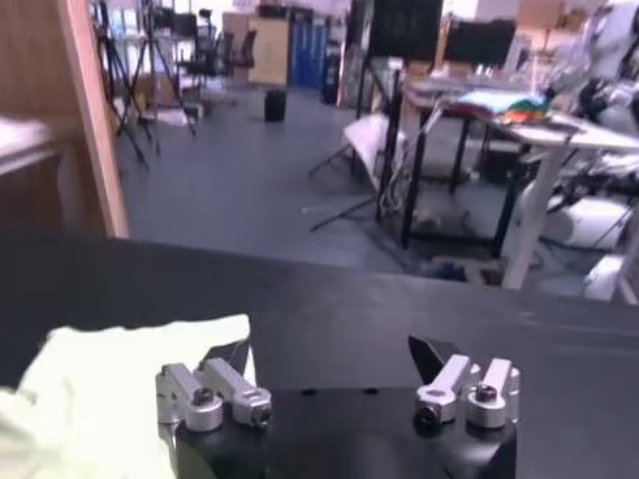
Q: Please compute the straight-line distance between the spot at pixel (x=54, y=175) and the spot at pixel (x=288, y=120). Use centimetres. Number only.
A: 418
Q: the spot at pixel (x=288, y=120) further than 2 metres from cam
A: yes
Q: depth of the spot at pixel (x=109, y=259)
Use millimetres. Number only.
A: 479
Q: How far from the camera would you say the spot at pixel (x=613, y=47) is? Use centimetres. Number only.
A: 213
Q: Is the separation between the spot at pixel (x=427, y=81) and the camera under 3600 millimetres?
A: yes
